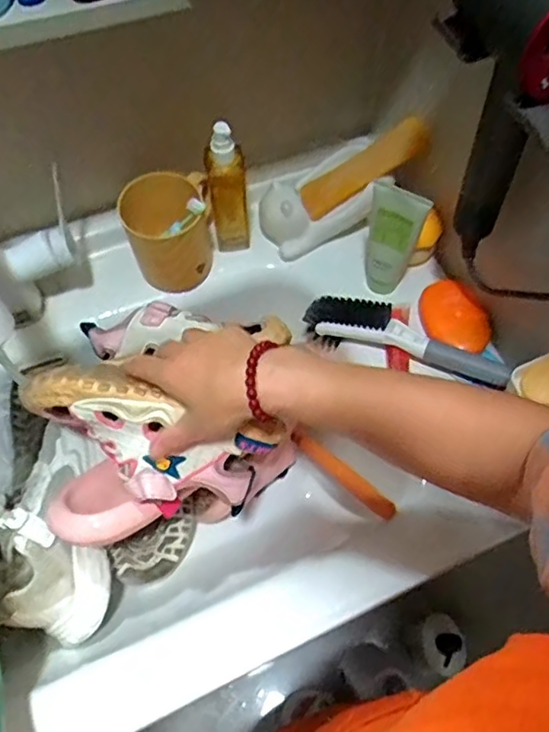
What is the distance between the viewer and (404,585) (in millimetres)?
519

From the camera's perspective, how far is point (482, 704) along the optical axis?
246mm

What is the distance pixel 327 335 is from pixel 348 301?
0.042 meters

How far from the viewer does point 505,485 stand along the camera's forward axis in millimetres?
387

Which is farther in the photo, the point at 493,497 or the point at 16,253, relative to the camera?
the point at 16,253

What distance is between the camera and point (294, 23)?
608mm

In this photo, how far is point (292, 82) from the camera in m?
0.689

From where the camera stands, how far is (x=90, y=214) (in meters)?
0.689

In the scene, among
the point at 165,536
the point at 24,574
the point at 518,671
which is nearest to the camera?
the point at 518,671

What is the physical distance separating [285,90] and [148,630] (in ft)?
1.997

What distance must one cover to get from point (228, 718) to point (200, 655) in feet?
2.542

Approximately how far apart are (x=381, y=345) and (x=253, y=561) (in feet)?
0.928

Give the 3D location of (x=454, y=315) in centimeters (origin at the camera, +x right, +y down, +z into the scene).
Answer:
(18.6, -5.2, 60.2)

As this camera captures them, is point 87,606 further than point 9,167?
No

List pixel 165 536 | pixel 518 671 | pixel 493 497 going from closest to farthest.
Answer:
pixel 518 671
pixel 493 497
pixel 165 536

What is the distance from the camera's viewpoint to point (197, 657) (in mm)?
534

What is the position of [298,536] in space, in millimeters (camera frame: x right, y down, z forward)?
(28, 195, 680)

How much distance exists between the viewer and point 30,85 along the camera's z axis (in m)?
0.618

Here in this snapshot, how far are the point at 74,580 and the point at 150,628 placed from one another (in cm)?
8.7

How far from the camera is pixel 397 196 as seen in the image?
21.32 inches

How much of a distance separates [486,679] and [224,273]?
522 millimetres

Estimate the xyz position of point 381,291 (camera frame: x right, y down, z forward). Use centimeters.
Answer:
(11.7, -8.1, 64.6)

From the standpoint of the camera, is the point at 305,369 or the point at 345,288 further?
the point at 345,288
